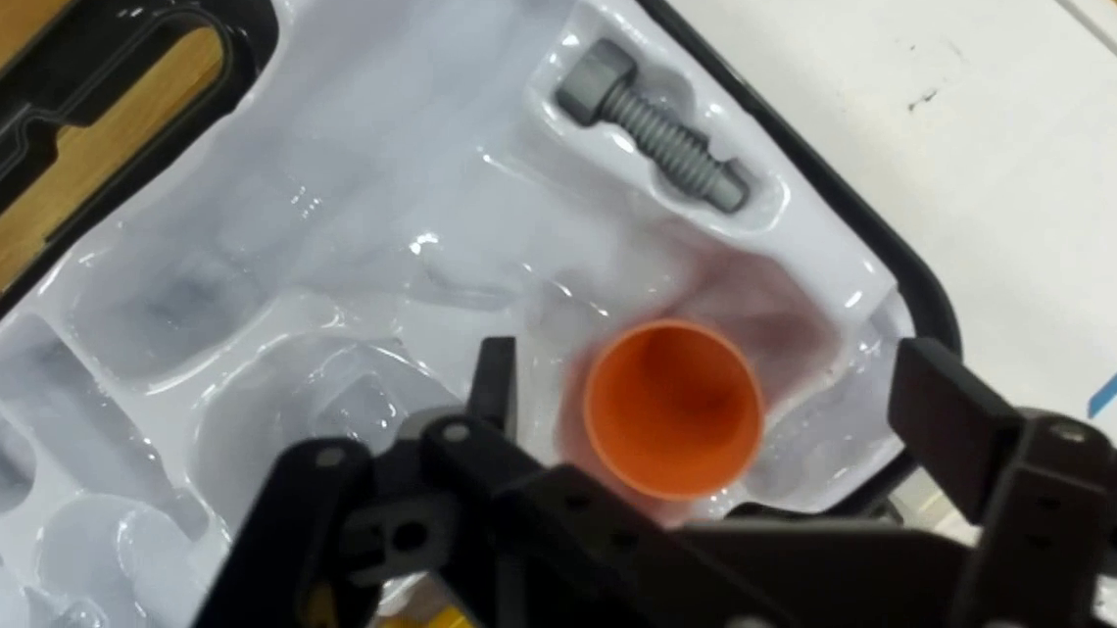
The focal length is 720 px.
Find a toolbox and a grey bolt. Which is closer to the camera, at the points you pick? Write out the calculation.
Toolbox: at (388, 169), depth ~ 21.3 cm
Grey bolt: at (648, 122), depth ~ 17.8 cm
Depths: 17.8 < 21.3
Answer: grey bolt
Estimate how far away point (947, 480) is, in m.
0.14
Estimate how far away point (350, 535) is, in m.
0.10
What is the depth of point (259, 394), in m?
0.18
